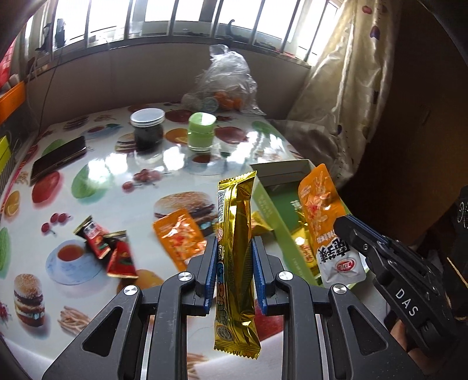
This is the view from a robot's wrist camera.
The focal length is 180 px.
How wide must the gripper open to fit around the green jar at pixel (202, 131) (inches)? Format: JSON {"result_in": 2.0}
